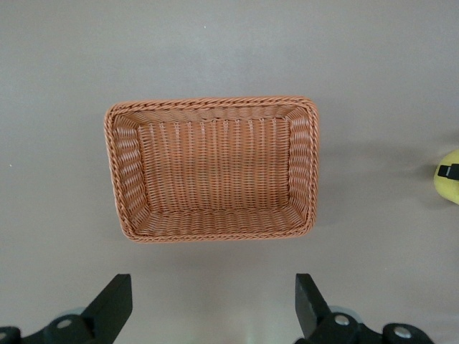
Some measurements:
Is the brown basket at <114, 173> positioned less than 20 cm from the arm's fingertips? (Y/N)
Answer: N.
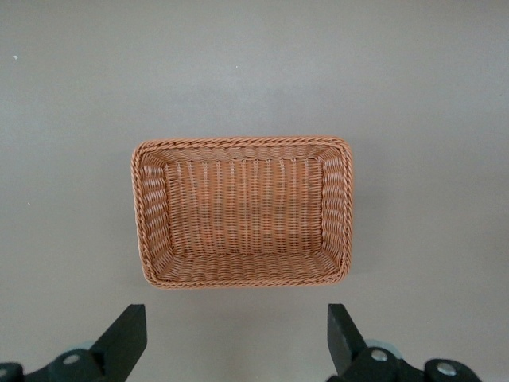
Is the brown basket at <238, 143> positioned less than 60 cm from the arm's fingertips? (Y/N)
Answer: Y.
